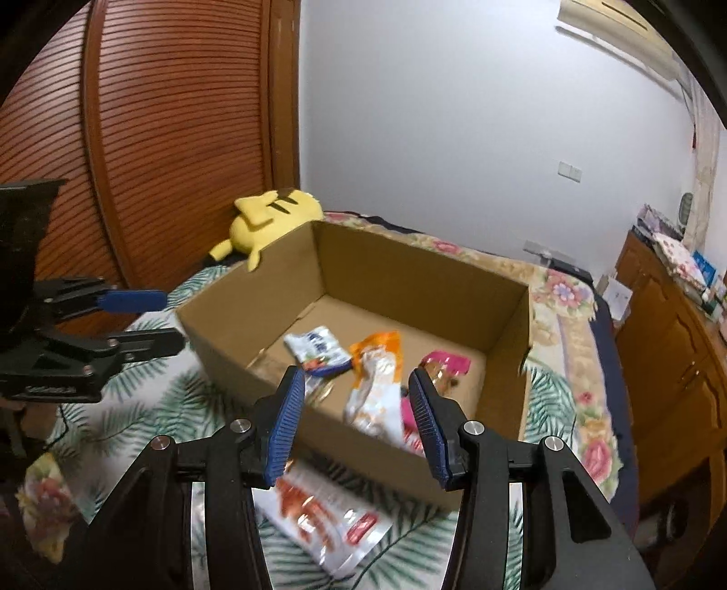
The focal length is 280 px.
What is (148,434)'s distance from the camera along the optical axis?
23.4 cm

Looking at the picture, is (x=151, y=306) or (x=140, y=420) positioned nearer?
(x=151, y=306)

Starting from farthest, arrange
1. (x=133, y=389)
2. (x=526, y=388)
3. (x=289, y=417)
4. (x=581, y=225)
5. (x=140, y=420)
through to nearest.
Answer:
(x=581, y=225) > (x=133, y=389) > (x=140, y=420) > (x=526, y=388) > (x=289, y=417)

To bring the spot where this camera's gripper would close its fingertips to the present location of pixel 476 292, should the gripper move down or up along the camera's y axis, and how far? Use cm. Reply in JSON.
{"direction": "up", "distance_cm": 4.7}

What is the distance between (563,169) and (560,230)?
0.424 metres

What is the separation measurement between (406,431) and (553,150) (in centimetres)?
184.9

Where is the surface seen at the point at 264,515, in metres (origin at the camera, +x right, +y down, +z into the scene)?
(-0.085, 0.199, 0.192)

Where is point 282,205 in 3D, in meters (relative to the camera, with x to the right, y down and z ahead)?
(-0.287, -0.373, 1.029)

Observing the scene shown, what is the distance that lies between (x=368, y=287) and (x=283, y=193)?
2.770ft

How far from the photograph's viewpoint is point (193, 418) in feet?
0.864

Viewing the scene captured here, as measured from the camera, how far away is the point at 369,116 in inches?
63.47

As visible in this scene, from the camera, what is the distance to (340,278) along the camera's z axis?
415 mm

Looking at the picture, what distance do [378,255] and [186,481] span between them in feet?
1.089

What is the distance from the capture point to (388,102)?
4.916 ft

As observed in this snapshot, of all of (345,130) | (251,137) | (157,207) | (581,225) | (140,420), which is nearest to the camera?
(140,420)

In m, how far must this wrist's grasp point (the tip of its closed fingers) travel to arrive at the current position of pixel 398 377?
0.179

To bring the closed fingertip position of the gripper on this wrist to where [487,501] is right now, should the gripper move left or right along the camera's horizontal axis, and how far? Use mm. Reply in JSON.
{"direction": "right", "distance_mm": 30}

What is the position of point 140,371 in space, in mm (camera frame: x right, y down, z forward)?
(-304, 100, 300)

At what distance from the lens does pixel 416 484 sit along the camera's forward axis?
179mm

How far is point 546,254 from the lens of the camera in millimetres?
1616

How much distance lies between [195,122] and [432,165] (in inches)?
57.82

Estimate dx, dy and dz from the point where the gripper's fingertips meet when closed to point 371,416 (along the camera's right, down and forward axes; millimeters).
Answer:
(14, 75, 125)

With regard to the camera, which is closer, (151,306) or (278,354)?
(151,306)

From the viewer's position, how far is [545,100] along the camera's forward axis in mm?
1050

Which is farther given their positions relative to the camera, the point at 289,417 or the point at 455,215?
the point at 455,215

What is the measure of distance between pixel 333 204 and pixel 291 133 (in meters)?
0.672

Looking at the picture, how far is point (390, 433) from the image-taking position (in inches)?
9.50
